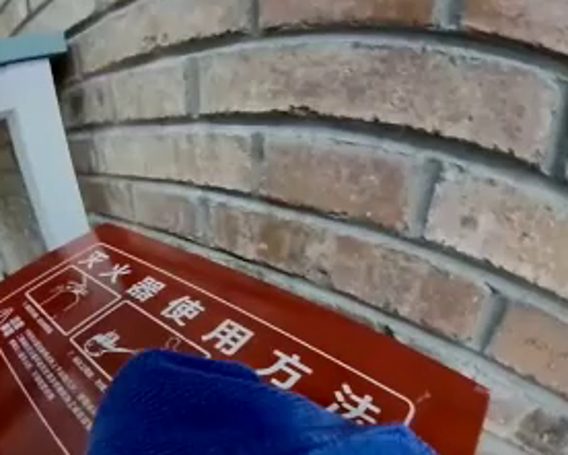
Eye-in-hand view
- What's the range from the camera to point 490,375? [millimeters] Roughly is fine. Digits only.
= 189
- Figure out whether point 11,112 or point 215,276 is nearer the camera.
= point 215,276
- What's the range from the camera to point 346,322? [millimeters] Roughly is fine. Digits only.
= 179
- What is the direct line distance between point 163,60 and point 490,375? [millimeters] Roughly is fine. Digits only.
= 352
